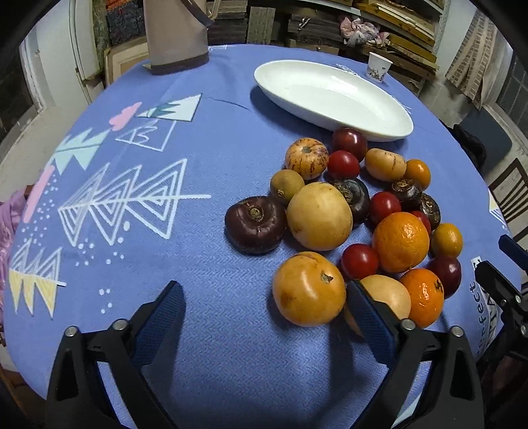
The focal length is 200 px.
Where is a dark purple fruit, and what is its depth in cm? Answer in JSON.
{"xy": [255, 224], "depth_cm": 13.3}
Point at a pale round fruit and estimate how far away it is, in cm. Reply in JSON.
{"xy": [318, 216], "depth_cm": 11.7}
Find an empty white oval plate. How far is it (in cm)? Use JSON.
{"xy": [333, 96], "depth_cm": 28.1}
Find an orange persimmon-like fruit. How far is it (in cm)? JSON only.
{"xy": [309, 289], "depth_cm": 9.9}
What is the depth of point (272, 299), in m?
0.13
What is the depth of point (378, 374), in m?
0.10
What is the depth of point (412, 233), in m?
0.11
